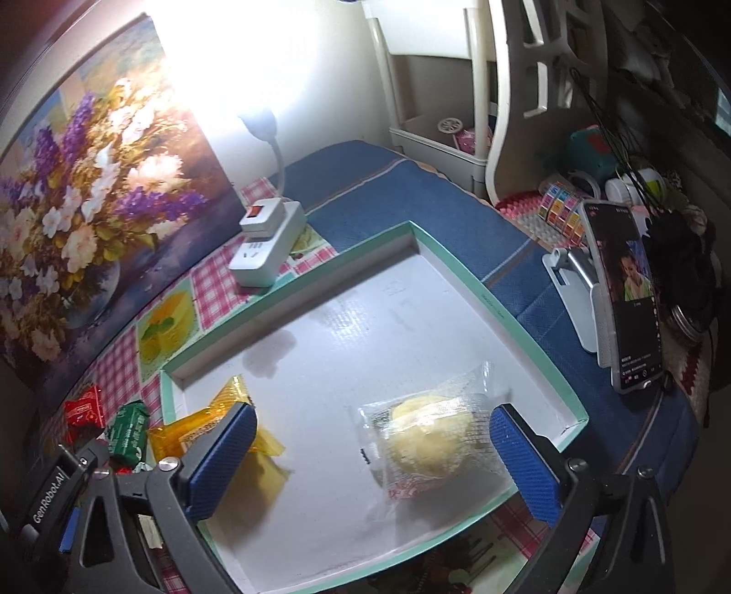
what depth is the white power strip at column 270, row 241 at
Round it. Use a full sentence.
From the lens, the white power strip at column 270, row 241 is about 27 centimeters away.
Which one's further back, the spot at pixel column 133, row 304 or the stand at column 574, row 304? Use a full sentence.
Of the two, the spot at pixel column 133, row 304 and the stand at column 574, row 304, the farther is the spot at pixel column 133, row 304.
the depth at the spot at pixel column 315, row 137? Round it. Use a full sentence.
The spot at pixel column 315, row 137 appears at a camera distance of 42 centimeters.
